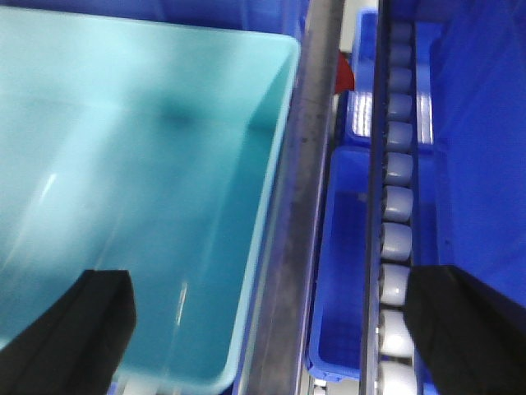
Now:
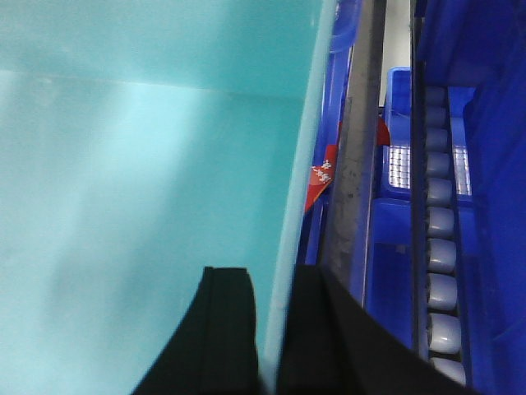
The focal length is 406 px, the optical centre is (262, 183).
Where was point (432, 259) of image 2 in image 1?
[388, 208]
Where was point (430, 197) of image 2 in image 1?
[389, 141]
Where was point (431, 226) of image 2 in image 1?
[389, 173]
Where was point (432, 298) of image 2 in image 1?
[386, 248]
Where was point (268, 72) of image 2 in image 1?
out of view
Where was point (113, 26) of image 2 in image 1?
out of view
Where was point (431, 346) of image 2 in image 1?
[383, 298]
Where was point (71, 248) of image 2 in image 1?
out of view
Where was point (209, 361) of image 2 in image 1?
on the gripper
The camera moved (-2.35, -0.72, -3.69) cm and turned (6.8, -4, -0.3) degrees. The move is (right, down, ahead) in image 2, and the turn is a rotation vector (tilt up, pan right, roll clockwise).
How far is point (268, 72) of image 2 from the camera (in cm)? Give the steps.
Match in image 1: out of view, so can't triangulate
Depth ≈ 22.9 cm
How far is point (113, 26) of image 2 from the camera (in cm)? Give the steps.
Match in image 1: out of view, so can't triangulate
Depth ≈ 22.9 cm
